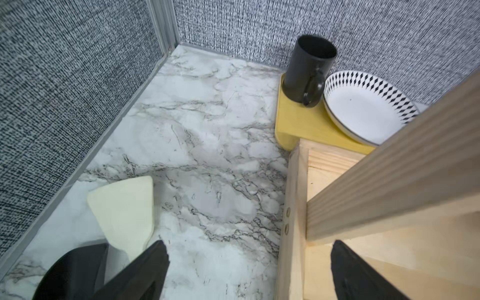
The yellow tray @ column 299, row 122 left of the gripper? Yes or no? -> no
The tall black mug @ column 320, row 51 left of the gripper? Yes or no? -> no
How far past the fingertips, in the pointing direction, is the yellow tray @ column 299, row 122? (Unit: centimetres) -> 26.3 cm
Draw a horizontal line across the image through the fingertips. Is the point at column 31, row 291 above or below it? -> below
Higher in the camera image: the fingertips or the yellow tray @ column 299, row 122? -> the yellow tray @ column 299, row 122
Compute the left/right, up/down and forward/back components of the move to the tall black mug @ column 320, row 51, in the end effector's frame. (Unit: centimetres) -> right 15.1 cm, up 10.7 cm, forward 32.1 cm
